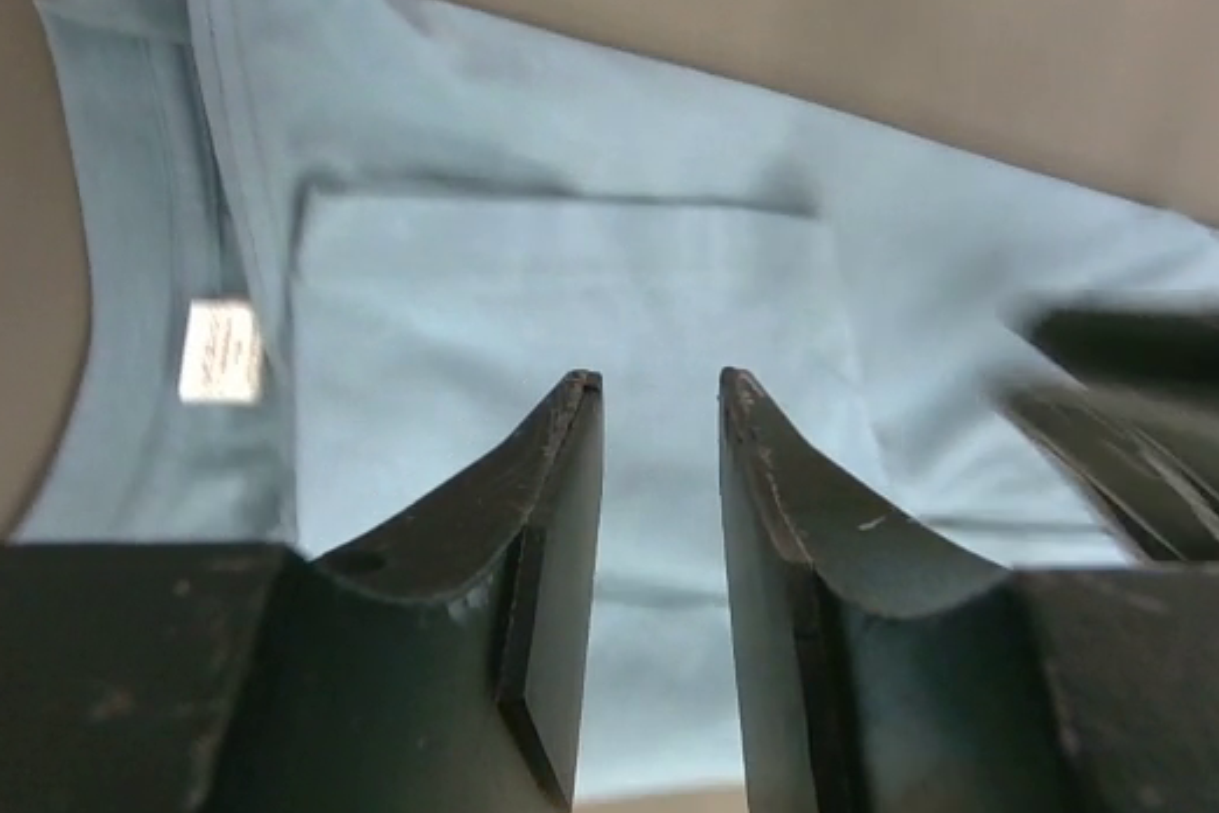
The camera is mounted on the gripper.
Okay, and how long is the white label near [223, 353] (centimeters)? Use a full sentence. Measured end to end, the white label near [223, 353] is approximately 2.6 centimetres.
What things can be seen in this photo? A light blue garment with a patch pocket and a small white label, on a brown surface, with dark gripper jaws in front and part of another dark tool at the right.
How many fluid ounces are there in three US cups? Three US cups is 24 US fluid ounces.
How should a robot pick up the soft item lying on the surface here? Pinch a fold gently and lift slowly
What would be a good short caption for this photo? Gripper above a light blue garment
